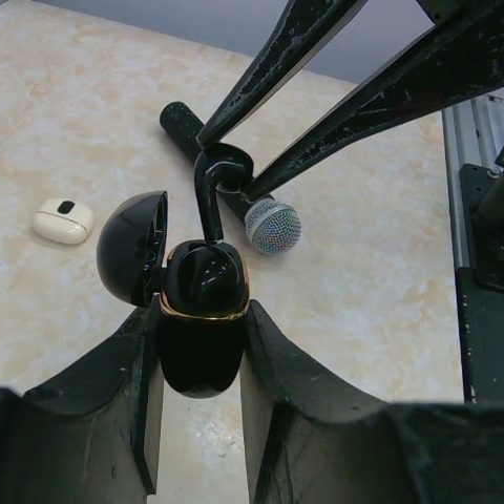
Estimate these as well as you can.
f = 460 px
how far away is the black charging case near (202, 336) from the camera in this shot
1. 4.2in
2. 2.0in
1

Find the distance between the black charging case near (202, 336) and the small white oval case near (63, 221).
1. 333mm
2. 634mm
1

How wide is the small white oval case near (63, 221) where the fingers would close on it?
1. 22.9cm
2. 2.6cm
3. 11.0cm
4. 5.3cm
4

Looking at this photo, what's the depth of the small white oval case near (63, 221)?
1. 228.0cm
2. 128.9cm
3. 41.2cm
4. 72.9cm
3

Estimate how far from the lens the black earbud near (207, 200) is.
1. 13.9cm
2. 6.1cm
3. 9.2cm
1

